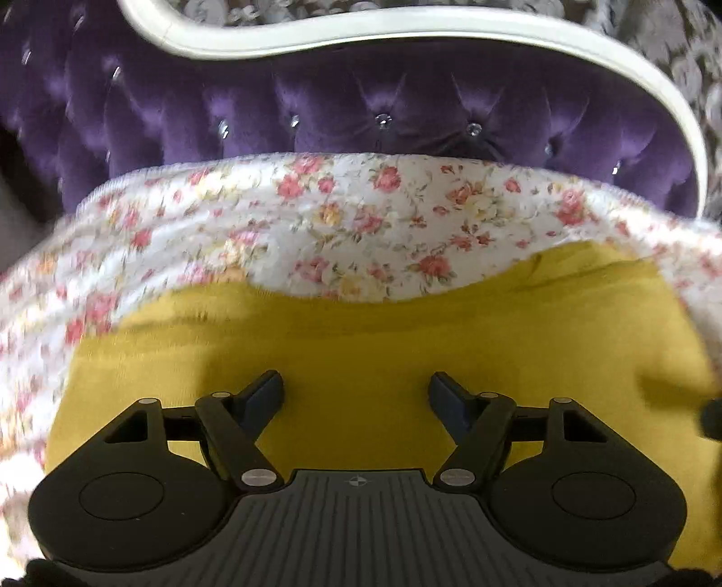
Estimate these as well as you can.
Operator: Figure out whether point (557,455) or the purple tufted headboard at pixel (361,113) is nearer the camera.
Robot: Point (557,455)
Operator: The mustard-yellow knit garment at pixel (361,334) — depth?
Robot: Around 17.6 cm
